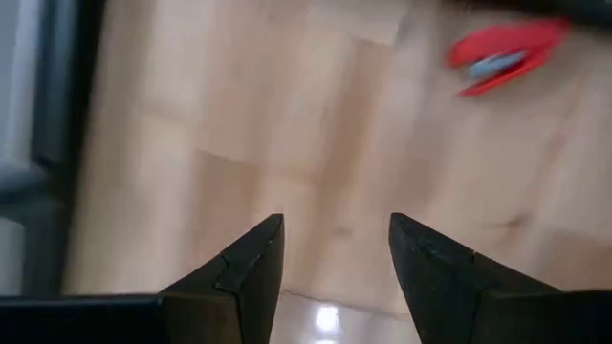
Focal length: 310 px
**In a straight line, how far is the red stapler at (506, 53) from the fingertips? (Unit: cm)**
10.0 centimetres.

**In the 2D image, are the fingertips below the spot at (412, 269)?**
No.

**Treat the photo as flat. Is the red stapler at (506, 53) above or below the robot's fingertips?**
Above.

